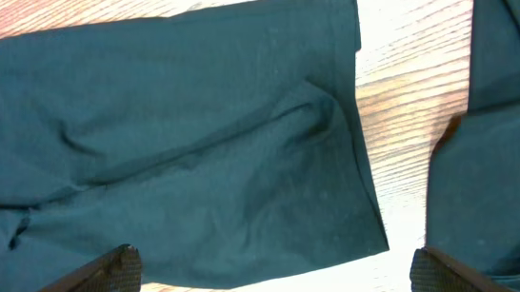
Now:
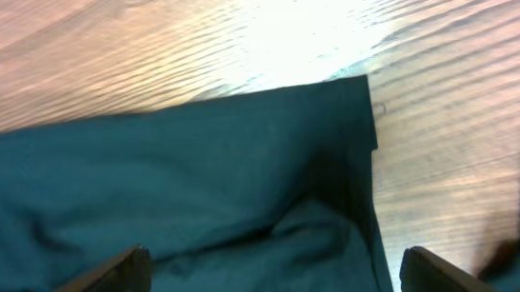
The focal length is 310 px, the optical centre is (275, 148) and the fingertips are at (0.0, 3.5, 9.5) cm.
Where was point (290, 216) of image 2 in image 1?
[284, 100]
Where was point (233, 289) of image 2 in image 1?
[236, 176]
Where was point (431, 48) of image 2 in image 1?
out of view
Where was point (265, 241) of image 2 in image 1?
[262, 127]
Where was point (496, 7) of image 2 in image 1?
out of view
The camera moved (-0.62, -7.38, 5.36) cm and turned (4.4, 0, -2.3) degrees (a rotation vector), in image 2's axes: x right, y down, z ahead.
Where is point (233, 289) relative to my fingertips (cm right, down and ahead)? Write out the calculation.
In image 1: (236, 176)
Lens distortion: small
Corrected for the turn = (236, 176) rotated by (-4.4, 0, 2.3) degrees = (234, 199)
Shift in y = 199 − 289 = -90 px
Pixels from centre = 199 − 148 = 51 px
Depth = (focal length × move down − pixels from centre × move ahead) / shift = (310 × (-7.38) − 51 × 5.36) / (-90) = (-2287.8 − 273.36) / (-90) = -2561.16 / (-90) = 28.5 cm
Right of the camera = (x − centre x) × depth / focal length = (233 − 275) × 28.5 / 310 = -3.9 cm
Down from the camera = (y − centre y) × depth / focal length = (289 − 148) × 28.5 / 310 = 13.0 cm
Offset = (right, down, depth) − fingertips = (-3.9, 13.0, 28.5) − (0.0, 3.5, 9.5) = (-3.9, 9.5, 19.0) cm
If I closed now, would that point be between the fingertips? no
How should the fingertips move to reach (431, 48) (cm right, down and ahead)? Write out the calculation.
In image 1: out of view, so can't triangulate
Depth ≈ 21.4 cm
Right of the camera ≈ 10.9 cm
Down from the camera ≈ -7.0 cm
Offset = (right, down, depth) − fingertips = (10.9, -7.0, 21.4) − (0.0, 3.5, 9.5) = (10.9, -10.5, 11.9) cm
If I closed now, would that point be between the fingertips? no
